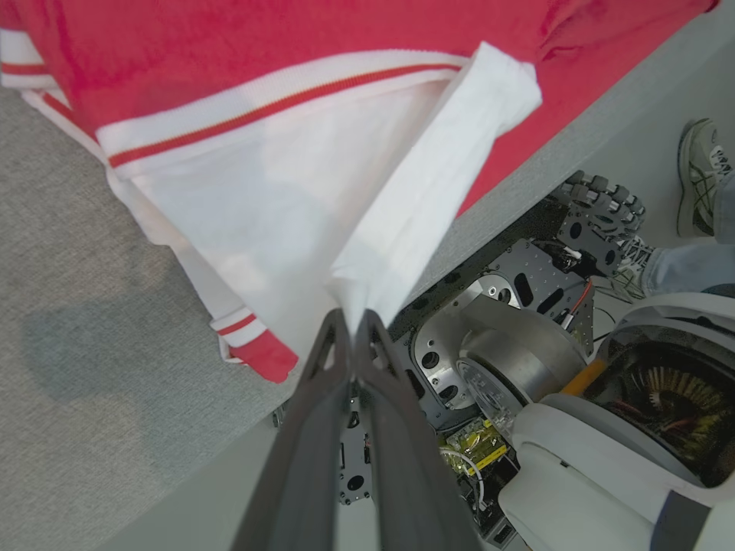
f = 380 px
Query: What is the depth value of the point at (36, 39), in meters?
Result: 0.112 meters
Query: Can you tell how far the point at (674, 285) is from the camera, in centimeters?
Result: 72.4 centimeters
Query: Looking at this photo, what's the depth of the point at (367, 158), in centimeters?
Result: 15.9 centimeters
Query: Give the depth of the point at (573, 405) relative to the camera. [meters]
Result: 0.264 meters
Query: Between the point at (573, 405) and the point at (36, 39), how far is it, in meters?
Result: 0.338 meters
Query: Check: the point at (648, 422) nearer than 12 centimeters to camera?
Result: no
